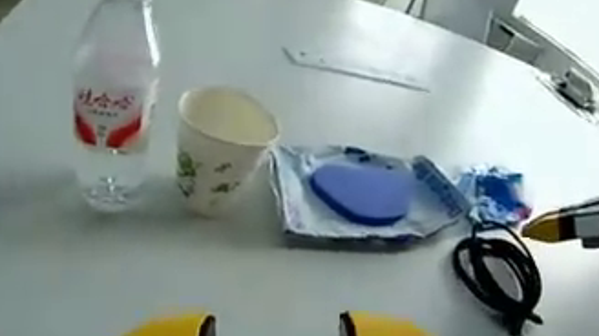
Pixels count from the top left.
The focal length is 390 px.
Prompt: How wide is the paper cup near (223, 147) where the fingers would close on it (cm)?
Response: 6 cm.

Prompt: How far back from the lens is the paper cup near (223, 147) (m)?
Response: 0.24 m.

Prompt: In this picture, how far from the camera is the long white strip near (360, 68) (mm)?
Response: 650 mm.

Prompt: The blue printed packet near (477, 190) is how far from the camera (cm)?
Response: 42 cm.

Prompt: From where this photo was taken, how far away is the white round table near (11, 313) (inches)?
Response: 7 in.

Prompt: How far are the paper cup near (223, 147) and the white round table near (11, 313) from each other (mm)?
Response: 174 mm.

